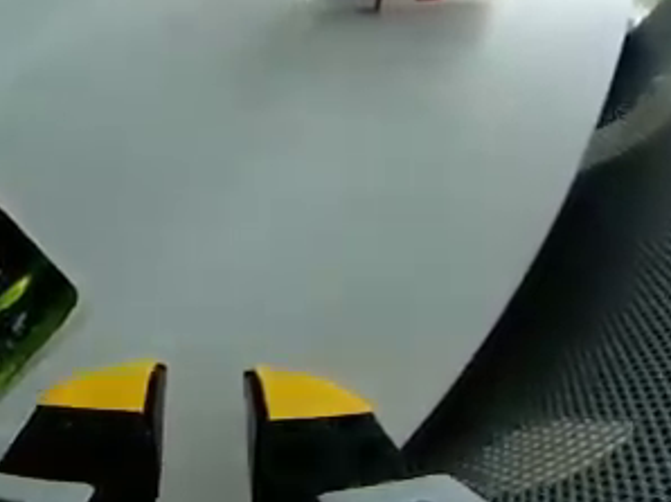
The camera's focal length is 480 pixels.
1. Give me the range from the camera to the surface at (455,221). Reply in plain English.
The scene depth at the surface at (455,221) is 7.4 inches.
2. How far apart are the surface at (512,446) and the surface at (458,244) in real space, point to point? Reply in plain English.
The straight-line distance between the surface at (512,446) and the surface at (458,244) is 3.1 inches.
3. Depth to the surface at (75,172), please. Reply in plain English.
The surface at (75,172) has a depth from the camera of 7.4 inches.
4. Please estimate how far the surface at (311,262) lies from the surface at (75,172). Reply in plain English.
Taking depth into account, the surface at (311,262) and the surface at (75,172) are 4.4 inches apart.
5. Estimate the true distance between the surface at (455,221) and the surface at (507,178). Reply in plain English.
The real-world distance between the surface at (455,221) and the surface at (507,178) is approximately 1.4 inches.
6. camera to the surface at (512,446) longer than camera to the surface at (507,178)? Write 1 for yes and 0 for no.
0
7. Camera distance of the surface at (458,244)? Reply in plain English.
The range from the camera to the surface at (458,244) is 7.2 inches.
8. Please tell me the depth of the surface at (311,262) as seen from the camera. Reply in plain English.
From the viewpoint of this photo, the surface at (311,262) is 7.0 inches away.
